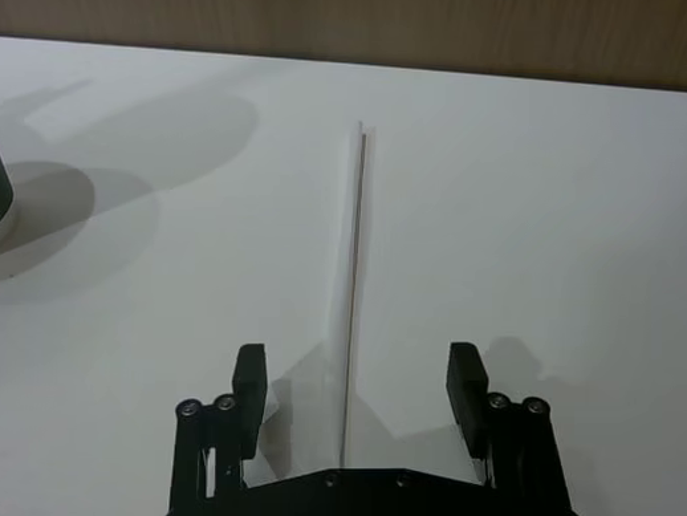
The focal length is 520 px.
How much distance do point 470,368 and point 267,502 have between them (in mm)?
77

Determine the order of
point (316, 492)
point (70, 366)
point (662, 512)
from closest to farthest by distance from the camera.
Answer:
point (316, 492), point (662, 512), point (70, 366)

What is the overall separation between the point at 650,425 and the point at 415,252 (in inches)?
4.32

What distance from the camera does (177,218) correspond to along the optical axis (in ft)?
0.821

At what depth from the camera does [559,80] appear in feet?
1.119

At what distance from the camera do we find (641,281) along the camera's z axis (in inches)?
8.94

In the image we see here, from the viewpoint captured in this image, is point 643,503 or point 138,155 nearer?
point 643,503

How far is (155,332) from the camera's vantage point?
0.676 ft

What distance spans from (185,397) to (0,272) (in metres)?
0.111

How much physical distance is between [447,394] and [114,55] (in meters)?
0.341

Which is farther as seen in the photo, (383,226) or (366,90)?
(366,90)

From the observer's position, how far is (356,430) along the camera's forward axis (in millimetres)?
180

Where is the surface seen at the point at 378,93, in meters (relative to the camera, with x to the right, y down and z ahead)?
(0.022, -0.105, 0.331)

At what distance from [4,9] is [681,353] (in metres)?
0.488

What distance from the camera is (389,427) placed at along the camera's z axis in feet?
0.593

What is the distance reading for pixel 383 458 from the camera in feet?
0.567

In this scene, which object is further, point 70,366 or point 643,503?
point 70,366

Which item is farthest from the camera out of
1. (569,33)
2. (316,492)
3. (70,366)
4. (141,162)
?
(569,33)

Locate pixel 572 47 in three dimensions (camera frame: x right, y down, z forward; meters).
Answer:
(0.142, -0.131, 0.325)

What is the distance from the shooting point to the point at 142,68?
1.176ft

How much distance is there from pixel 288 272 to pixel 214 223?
0.049 metres

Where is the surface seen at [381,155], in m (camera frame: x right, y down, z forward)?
(0.021, -0.056, 0.287)

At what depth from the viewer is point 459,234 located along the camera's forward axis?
0.246m
